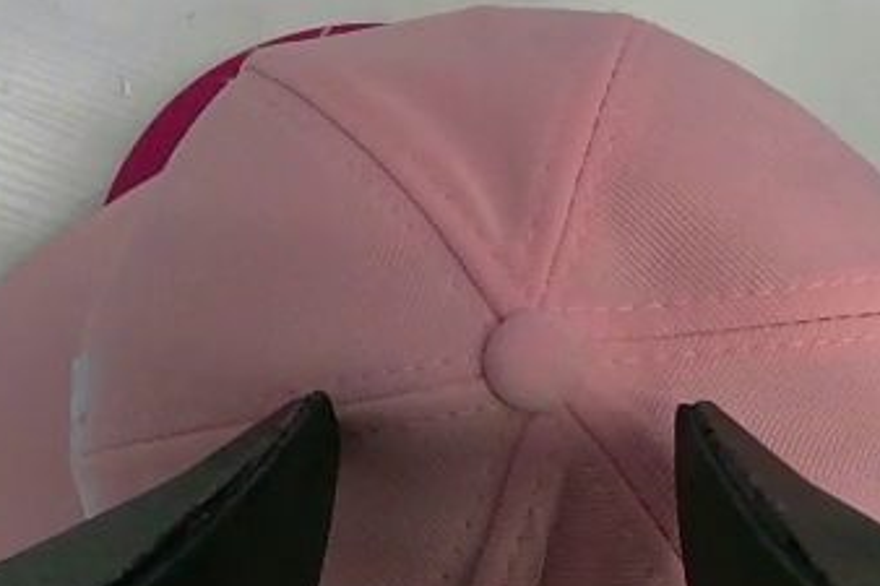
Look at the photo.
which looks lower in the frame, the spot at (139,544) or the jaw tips In the frame, the spot at (139,544) appears lower than the jaw tips.
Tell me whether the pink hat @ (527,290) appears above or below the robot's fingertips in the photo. The pink hat @ (527,290) appears above the robot's fingertips in the photo.
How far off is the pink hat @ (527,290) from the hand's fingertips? I estimate 0.019 meters.
